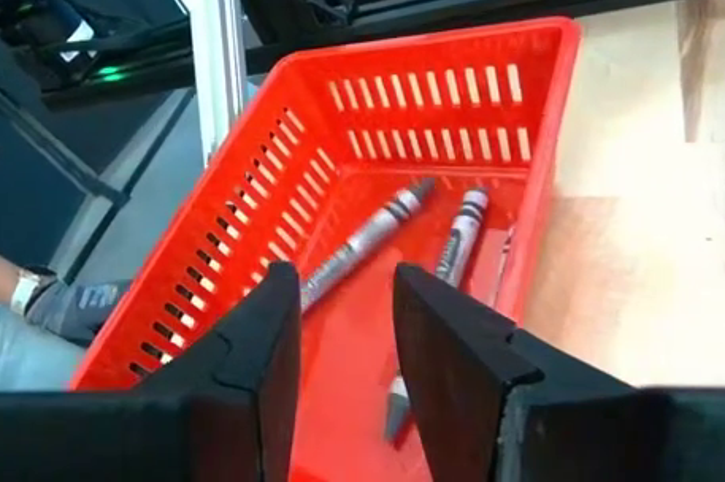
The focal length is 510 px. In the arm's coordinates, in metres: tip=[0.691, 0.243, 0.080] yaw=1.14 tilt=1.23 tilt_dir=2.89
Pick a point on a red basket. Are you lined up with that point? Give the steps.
Red basket: at (422, 51)
Where the gripper would land if lowered straight down: (443, 415)
Gap right in the image ≈ 0.029 m (measured parallel to the ground, though from here the point appears left of the landing spot)
Gap up in the image ≈ 0.100 m
Image right, in the arm's axes = (cos(yaw), sin(yaw)) = (cos(1.14), sin(1.14)) = (0.418, 0.909)
Image up, in the arm's axes = (-sin(yaw), cos(yaw)) = (-0.909, 0.418)
Move = gap right × image right + gap up × image up = 0.029 × (0.418, 0.909) + 0.100 × (-0.909, 0.418) = (-0.079, 0.068) m
New position = tip + move = (0.691, 0.243) + (-0.079, 0.068) = (0.612, 0.311) m
Length of the move = √((-0.079)² + 0.068²) = 0.104 m
Lined up (within 0.02 m)? 0.104 ≥ 0.02, so no
